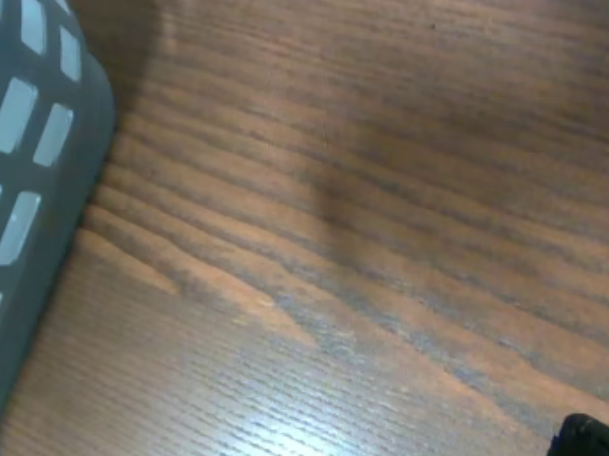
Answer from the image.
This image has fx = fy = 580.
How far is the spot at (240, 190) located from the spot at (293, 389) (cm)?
I get 7.7 centimetres.
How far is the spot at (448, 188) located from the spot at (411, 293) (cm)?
I get 4.0 centimetres.
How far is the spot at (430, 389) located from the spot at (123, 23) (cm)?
I get 19.0 centimetres.
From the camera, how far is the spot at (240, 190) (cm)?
22.2 centimetres from the camera.
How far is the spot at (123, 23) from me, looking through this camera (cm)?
Around 24.0 centimetres.
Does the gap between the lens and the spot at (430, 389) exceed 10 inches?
No
